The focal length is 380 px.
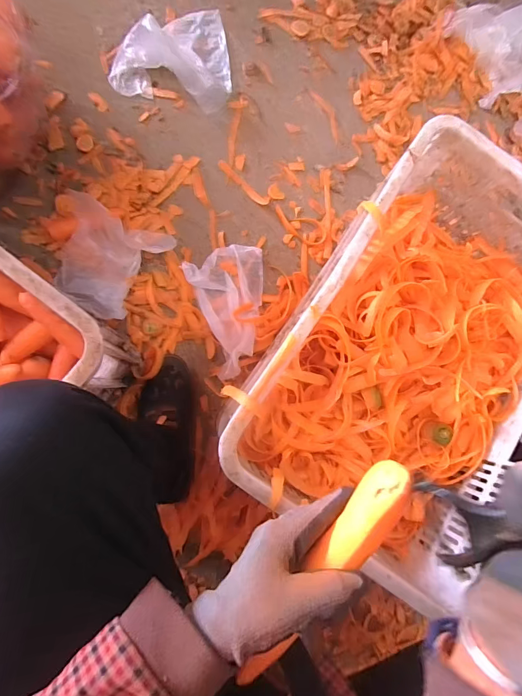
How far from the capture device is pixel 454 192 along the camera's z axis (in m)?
0.565

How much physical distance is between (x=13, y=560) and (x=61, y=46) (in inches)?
33.14

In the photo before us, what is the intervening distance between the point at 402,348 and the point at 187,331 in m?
0.365

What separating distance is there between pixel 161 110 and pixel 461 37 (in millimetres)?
631

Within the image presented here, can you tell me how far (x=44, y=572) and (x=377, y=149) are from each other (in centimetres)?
83.6

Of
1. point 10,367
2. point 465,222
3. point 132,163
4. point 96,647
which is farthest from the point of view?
point 132,163

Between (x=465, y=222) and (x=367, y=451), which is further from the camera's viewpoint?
(x=465, y=222)

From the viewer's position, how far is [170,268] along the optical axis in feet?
2.224

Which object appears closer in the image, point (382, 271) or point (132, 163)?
point (382, 271)

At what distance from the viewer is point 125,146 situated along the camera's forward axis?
0.689 meters

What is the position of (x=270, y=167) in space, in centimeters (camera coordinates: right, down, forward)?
(1.9, -35.0, 72.8)

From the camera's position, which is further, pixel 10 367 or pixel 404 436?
pixel 404 436

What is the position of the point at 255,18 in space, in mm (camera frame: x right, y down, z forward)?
(-10, -660, 753)

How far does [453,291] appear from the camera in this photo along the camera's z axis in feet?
1.678

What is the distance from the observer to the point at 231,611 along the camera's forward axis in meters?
0.259

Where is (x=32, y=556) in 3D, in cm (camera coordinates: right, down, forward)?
(-15.9, 14.5, 26.2)

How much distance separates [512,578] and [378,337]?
306 mm

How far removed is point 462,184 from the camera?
0.544 metres

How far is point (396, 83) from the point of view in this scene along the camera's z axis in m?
0.778

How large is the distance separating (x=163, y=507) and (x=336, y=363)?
0.369m

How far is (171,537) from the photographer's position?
23.93 inches

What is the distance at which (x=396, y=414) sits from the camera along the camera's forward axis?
0.508 metres

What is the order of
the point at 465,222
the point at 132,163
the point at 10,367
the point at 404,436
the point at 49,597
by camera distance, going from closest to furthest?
the point at 49,597 < the point at 10,367 < the point at 404,436 < the point at 465,222 < the point at 132,163
